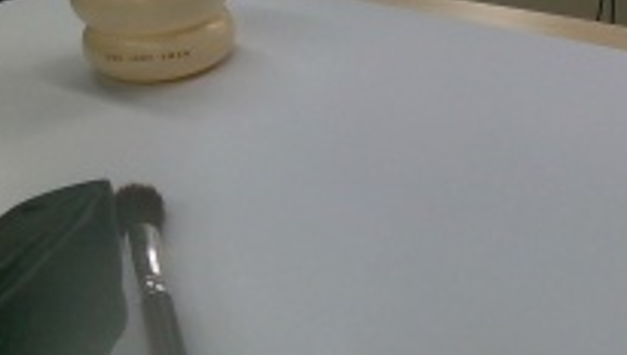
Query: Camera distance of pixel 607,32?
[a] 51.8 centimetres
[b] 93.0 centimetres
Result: [a]
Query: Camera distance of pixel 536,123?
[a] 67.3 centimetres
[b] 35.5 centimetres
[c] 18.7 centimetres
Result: [b]
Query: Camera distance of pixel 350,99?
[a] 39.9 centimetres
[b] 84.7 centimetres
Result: [a]
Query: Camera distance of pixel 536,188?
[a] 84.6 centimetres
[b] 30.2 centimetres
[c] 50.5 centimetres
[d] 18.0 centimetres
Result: [b]
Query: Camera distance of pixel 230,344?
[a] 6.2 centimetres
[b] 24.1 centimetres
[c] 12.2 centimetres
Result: [b]
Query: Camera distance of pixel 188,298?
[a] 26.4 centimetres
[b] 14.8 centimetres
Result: [a]
